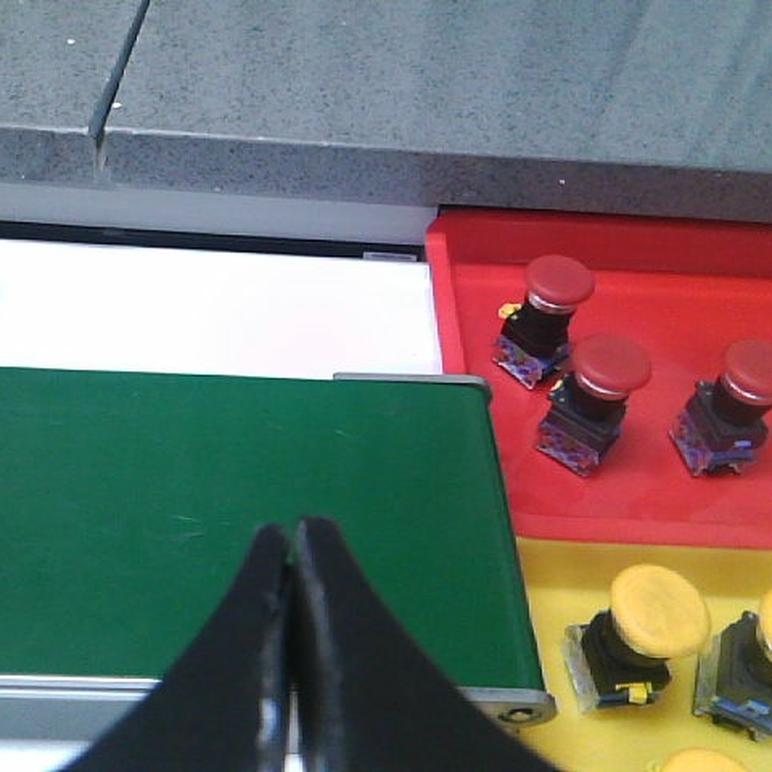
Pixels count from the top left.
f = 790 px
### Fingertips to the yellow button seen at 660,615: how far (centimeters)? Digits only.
24.2

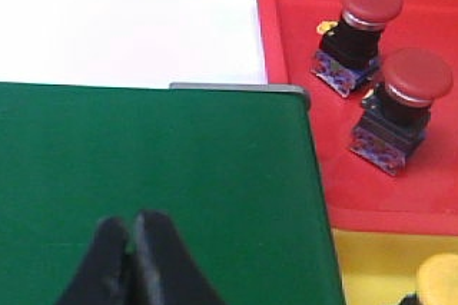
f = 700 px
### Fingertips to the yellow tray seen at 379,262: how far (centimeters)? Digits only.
31.1

